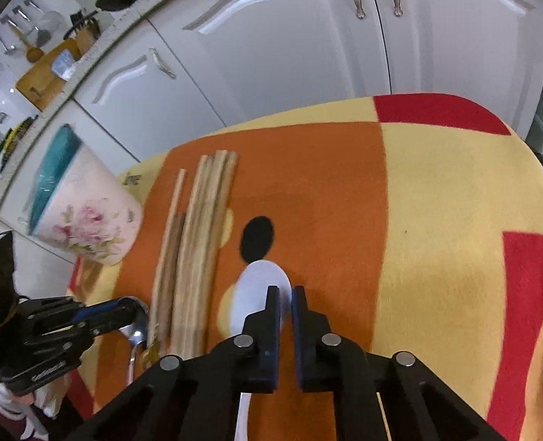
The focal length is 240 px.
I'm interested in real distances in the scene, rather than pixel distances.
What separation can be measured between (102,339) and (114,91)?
67.3 cm

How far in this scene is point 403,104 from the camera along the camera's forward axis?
17.7 centimetres

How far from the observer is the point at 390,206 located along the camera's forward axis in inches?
5.48

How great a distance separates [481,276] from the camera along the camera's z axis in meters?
0.093

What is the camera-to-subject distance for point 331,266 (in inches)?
5.43

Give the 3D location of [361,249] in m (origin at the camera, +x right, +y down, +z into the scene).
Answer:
(0.054, 0.017, 0.135)

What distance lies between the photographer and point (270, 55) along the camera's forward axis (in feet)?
1.366

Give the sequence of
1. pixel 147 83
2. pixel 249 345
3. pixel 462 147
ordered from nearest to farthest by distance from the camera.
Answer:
pixel 249 345
pixel 462 147
pixel 147 83

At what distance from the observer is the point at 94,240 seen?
19.1 cm

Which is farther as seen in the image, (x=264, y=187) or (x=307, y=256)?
(x=264, y=187)

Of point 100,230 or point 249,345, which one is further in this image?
point 100,230

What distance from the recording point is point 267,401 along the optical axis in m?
0.110

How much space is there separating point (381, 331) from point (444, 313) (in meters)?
0.038

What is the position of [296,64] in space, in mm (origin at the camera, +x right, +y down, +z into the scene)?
(49, -336, 427)

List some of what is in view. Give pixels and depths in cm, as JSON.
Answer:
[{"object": "white soup spoon", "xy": [255, 284], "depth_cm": 14.9}, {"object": "steel spoon", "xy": [139, 330], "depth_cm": 16.6}]

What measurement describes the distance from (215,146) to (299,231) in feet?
0.510

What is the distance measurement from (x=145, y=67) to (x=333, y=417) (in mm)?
713

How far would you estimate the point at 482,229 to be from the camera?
4.09 inches
